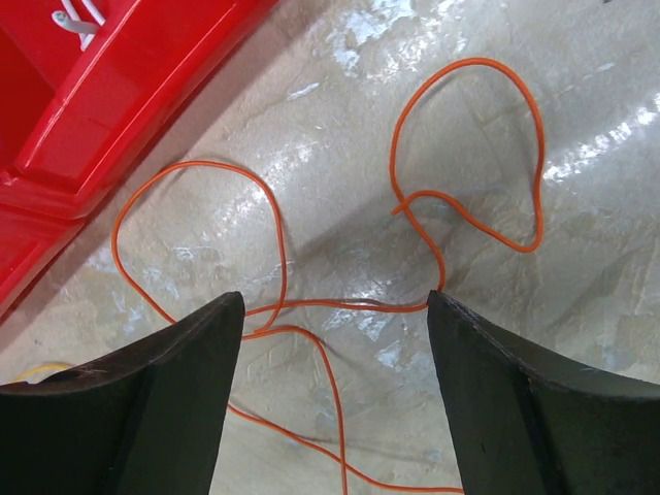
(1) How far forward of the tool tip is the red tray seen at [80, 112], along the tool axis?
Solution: 29 millimeters
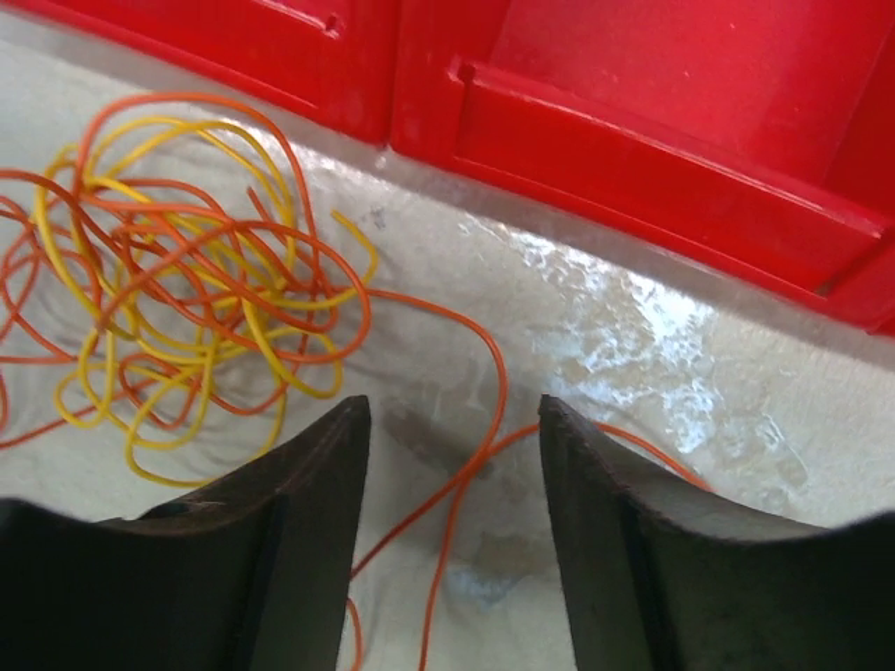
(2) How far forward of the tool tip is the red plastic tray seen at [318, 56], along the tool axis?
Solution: 39 millimeters
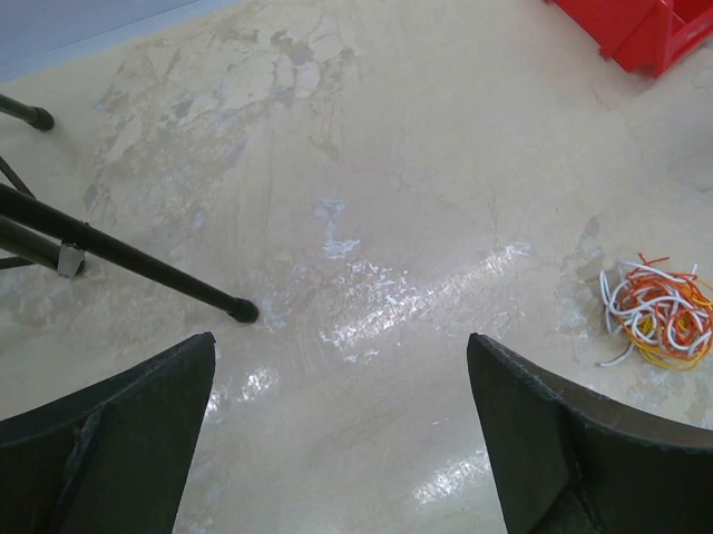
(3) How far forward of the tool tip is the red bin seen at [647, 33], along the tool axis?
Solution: 351 millimeters
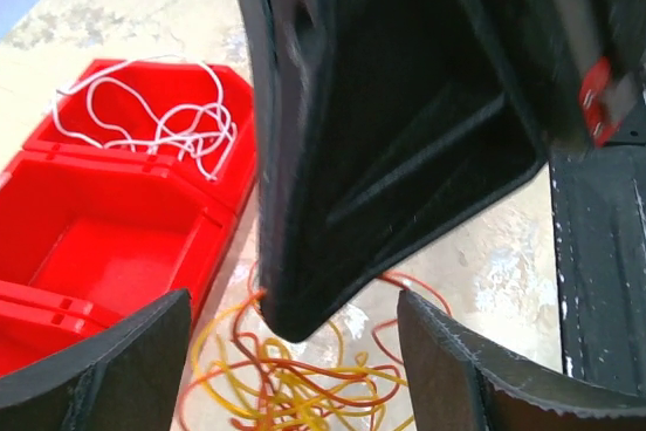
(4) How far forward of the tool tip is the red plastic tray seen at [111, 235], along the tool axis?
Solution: 185 millimeters
